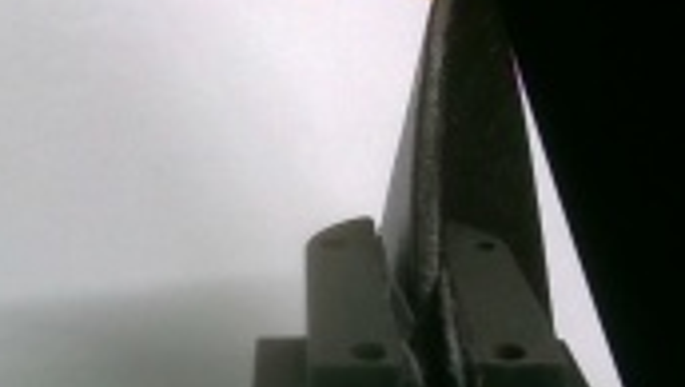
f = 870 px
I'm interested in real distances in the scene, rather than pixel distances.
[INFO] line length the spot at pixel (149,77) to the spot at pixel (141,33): 1.7 cm
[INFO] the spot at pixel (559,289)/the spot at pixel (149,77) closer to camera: the spot at pixel (149,77)
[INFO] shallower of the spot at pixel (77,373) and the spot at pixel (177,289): the spot at pixel (77,373)
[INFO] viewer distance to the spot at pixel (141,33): 30.9 cm
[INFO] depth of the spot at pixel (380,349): 8.4 cm
